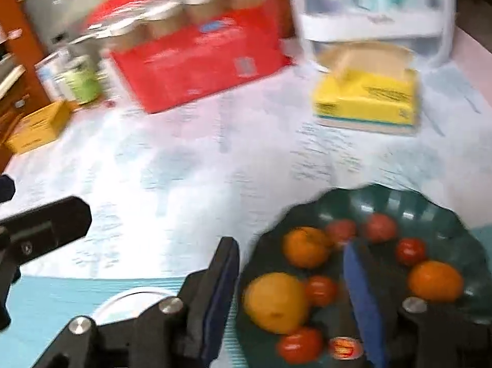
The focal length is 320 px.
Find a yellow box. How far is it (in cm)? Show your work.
Location: (357, 98)
Opposite edges: (313, 100), (417, 101)
Apparent span = sqrt((417 - 313)^2 + (101 - 100)^2) = 104 px
Physical span: about 13.5 cm
Depth = focal length * physical span / apparent span = 320 * 13.5 / 104 = 41.5 cm
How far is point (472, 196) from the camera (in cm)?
31.8
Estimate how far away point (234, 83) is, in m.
0.54
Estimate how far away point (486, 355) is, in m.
0.06
